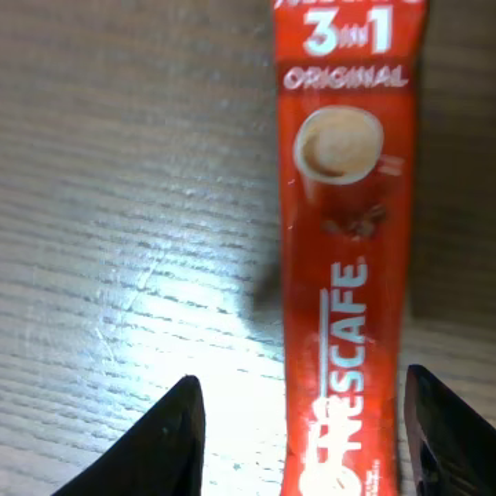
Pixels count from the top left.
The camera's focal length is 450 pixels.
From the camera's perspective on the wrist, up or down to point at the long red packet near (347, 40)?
Up
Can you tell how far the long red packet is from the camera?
0.092 meters
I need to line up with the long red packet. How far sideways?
0.011 meters right
